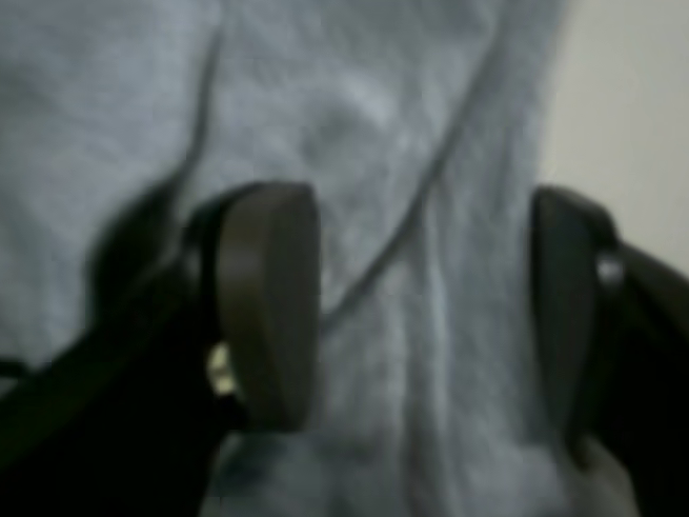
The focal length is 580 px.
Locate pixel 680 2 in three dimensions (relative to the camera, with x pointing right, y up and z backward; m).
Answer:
(0.052, 0.040, -0.083)

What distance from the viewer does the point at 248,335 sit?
8.7 cm

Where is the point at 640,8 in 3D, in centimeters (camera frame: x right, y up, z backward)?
(4.7, 4.0, -8.7)

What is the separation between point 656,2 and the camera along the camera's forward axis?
0.09 meters

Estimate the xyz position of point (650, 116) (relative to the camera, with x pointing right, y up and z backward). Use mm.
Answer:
(49, 23, -87)

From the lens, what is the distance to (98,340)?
80 millimetres

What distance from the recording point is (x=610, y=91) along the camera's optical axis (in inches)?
3.55

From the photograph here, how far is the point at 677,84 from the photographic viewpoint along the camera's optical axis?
8.4cm

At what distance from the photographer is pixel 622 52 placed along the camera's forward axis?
89 mm

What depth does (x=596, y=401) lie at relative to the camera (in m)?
0.09

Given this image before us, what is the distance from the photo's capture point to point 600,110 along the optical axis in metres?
0.09

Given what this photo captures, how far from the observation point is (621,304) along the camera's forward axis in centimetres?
7.9
